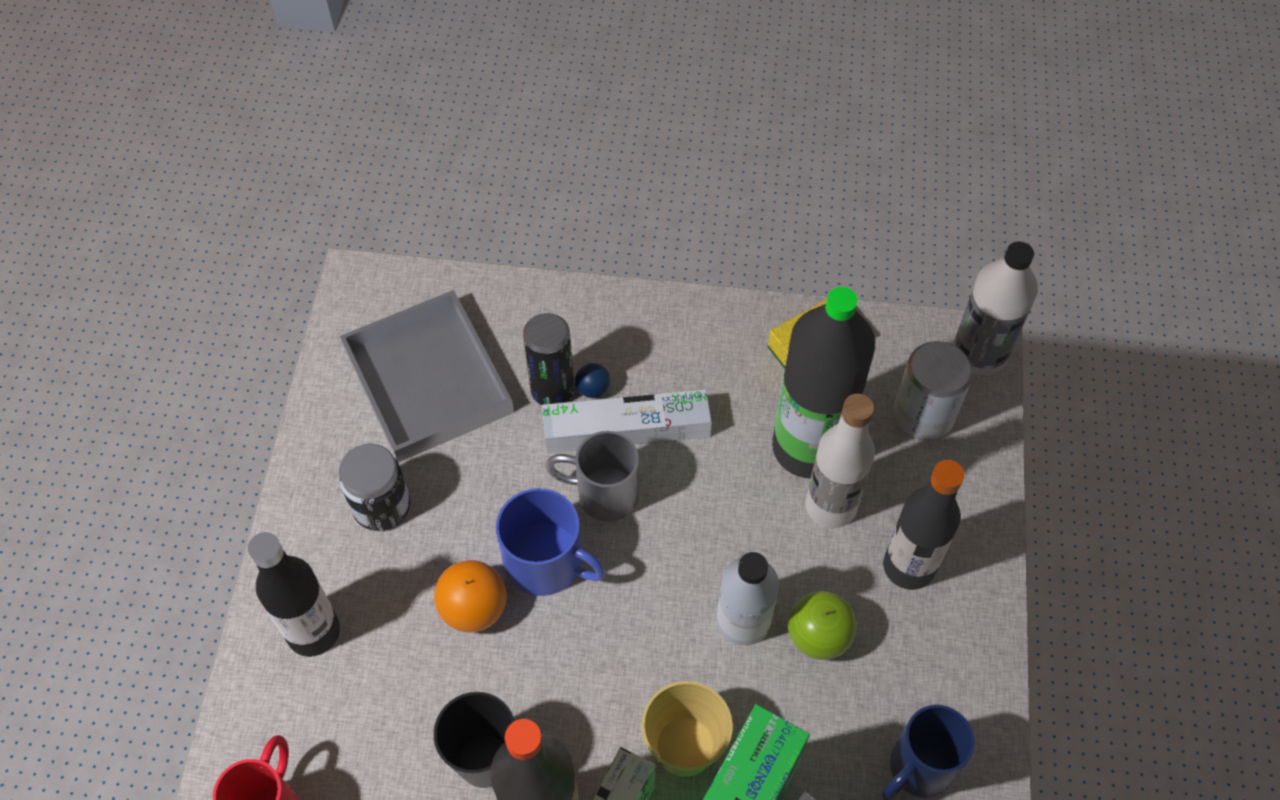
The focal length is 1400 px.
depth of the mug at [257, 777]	1.41 meters.
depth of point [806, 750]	1.47 meters.
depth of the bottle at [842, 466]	1.47 meters.
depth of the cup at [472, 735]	1.47 meters.
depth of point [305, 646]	1.49 meters.
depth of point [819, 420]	1.51 meters.
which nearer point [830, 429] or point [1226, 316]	Point [830, 429].
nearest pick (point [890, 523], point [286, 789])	Point [286, 789].
